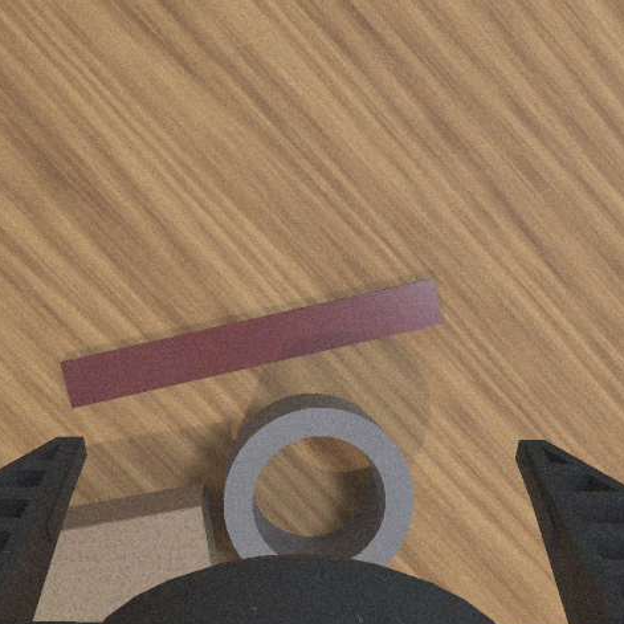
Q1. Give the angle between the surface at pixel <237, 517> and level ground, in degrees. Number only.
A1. 0

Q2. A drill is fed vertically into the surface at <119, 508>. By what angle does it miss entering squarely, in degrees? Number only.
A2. 90

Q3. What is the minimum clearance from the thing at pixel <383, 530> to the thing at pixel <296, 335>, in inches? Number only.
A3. 1

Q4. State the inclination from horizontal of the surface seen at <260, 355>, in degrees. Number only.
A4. 0

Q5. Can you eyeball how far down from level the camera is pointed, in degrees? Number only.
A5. 83

